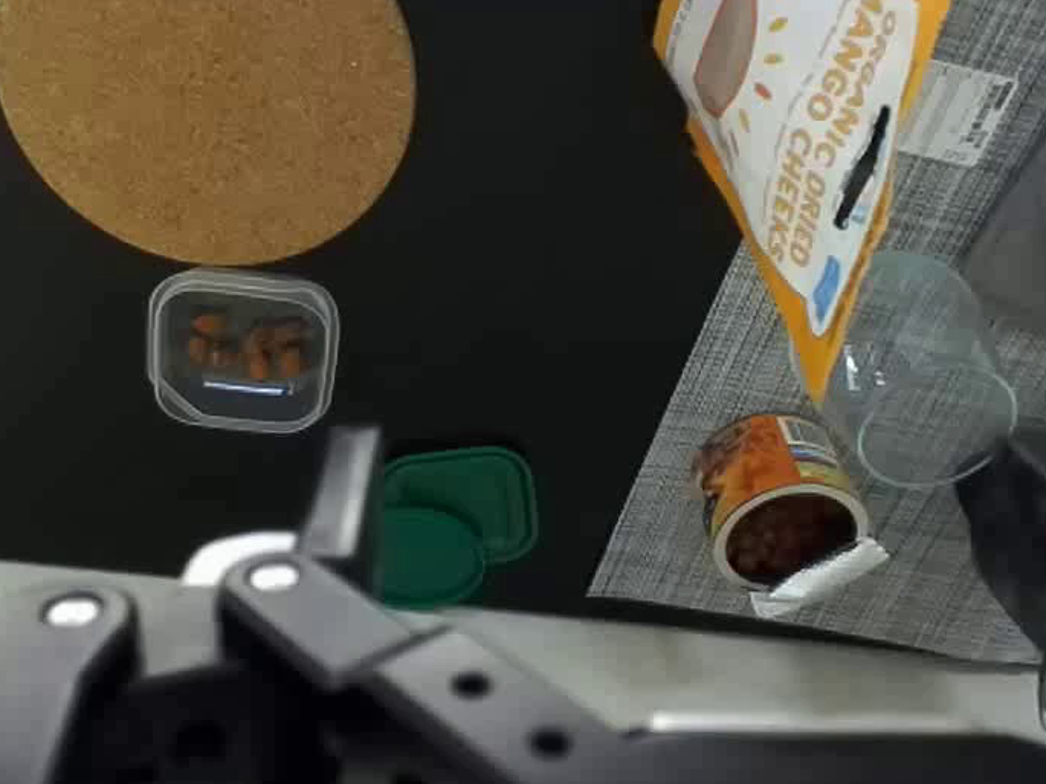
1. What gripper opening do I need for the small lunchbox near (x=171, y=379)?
~9.8 cm
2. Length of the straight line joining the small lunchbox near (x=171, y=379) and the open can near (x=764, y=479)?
~31.4 cm
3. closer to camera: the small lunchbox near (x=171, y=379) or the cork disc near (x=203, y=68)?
The cork disc
